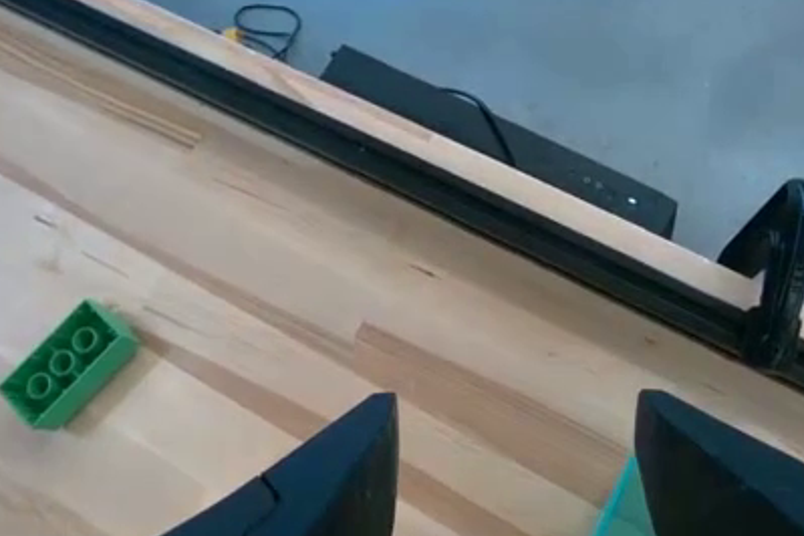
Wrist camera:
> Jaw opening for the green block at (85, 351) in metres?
0.038 metres.
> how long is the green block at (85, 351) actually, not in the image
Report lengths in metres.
0.071 metres.
